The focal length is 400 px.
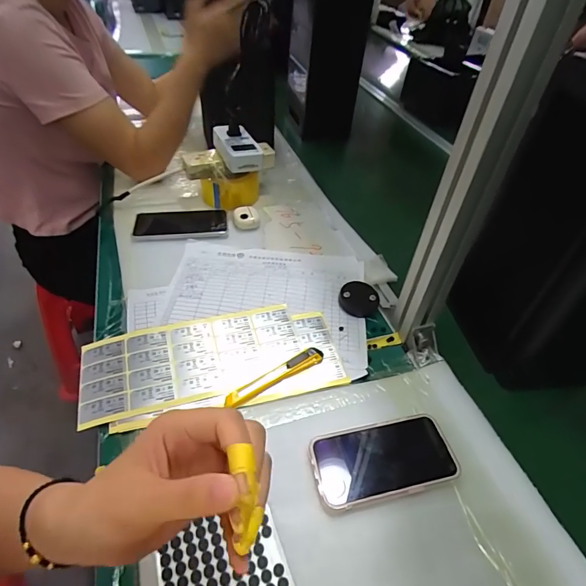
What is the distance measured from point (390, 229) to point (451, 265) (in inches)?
27.17

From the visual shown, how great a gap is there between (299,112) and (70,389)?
1088mm

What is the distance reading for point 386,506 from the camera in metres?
0.399

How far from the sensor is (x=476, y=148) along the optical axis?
0.371 m

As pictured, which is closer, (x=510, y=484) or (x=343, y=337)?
(x=510, y=484)

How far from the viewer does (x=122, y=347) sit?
1.702 ft

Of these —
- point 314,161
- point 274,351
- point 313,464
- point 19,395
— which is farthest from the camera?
point 19,395

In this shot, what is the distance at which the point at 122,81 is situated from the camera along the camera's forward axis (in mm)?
979

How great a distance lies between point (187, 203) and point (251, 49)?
289 mm

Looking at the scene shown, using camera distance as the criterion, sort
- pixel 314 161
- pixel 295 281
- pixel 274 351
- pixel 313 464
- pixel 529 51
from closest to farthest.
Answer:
1. pixel 529 51
2. pixel 313 464
3. pixel 274 351
4. pixel 295 281
5. pixel 314 161

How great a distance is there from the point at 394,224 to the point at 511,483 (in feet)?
2.663

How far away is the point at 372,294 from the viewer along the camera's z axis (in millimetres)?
599

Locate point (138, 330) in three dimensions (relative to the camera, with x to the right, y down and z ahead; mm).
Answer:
(-206, 50, 534)

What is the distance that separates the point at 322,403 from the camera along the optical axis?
0.482 metres

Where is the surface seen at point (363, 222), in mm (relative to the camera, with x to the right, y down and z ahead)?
(203, -201, 1149)

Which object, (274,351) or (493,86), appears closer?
(493,86)

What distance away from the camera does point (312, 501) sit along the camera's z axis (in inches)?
15.62

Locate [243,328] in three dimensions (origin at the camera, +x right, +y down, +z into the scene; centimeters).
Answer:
(-6.7, 4.9, 55.1)

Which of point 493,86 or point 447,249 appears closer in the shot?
point 493,86

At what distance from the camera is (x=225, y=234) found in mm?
703

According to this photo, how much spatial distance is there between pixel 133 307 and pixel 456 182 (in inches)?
17.46

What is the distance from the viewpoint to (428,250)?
0.469m

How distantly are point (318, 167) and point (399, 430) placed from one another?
2.720ft
